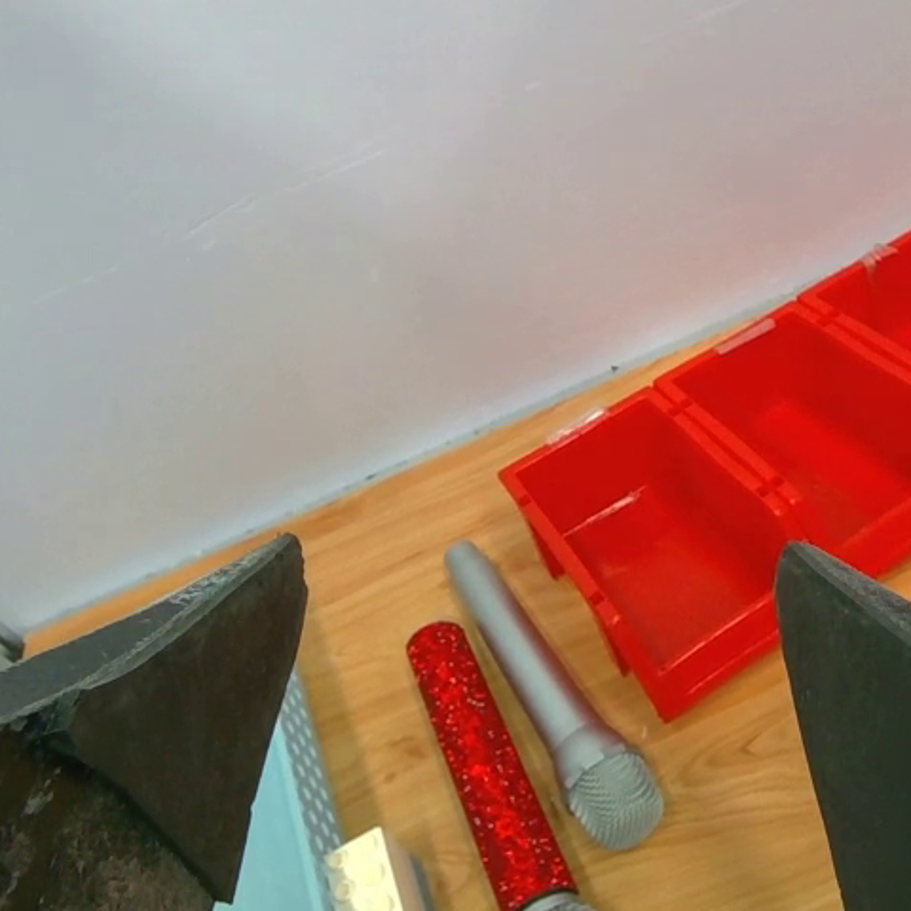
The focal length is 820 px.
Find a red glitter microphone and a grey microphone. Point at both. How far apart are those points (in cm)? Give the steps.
Red glitter microphone: pixel (488, 796), depth ≈ 42.5 cm
Grey microphone: pixel (553, 703), depth ≈ 45.5 cm
Difference in the image plane ≈ 5.2 cm
Depth difference = 45.5 - 42.5 = 3.0 cm
Straight-line distance = √(difference in the image plane² + depth difference²) = √(5.2² + 3.0²) = 6.0 cm
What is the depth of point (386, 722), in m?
0.52
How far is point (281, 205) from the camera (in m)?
0.54
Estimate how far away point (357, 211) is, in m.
0.56
